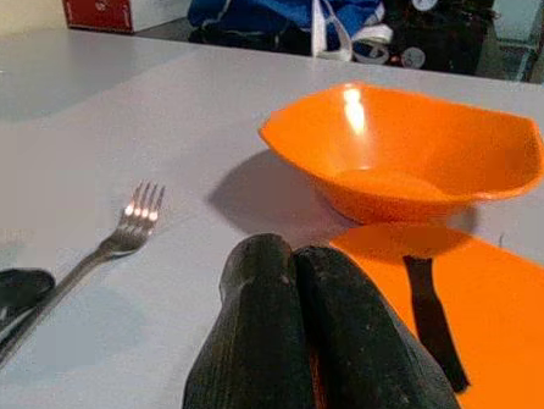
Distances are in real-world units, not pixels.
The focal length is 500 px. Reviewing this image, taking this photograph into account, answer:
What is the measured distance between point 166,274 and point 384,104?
23.9cm

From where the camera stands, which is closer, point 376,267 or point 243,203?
point 376,267

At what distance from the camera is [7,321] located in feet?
0.81

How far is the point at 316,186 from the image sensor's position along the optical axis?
31.5cm

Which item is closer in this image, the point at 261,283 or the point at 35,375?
the point at 261,283

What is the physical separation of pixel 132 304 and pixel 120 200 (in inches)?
4.57

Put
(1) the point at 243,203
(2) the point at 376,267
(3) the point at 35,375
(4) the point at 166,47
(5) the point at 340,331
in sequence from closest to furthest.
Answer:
(5) the point at 340,331 < (3) the point at 35,375 < (2) the point at 376,267 < (1) the point at 243,203 < (4) the point at 166,47

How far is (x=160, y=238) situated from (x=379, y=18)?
0.76m

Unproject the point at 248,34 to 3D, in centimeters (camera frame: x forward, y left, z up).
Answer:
(87.7, 4.3, 29.9)

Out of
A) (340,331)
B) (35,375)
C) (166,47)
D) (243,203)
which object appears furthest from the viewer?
(166,47)

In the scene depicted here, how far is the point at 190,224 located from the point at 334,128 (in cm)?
14.8

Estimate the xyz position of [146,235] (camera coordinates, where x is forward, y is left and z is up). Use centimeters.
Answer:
(31.7, 8.2, -2.0)

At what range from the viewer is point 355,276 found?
0.08 meters

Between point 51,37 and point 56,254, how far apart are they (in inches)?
25.91

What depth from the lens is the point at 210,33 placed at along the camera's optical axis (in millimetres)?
909

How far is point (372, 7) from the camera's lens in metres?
0.91

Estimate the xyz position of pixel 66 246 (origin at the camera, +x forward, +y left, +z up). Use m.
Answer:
(0.308, 0.132, -0.027)

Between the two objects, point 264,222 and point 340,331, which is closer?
point 340,331

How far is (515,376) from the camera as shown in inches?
9.02

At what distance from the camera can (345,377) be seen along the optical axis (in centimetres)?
6.1

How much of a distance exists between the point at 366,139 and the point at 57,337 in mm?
279

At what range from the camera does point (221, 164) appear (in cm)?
41.6

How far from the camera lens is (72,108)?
529mm
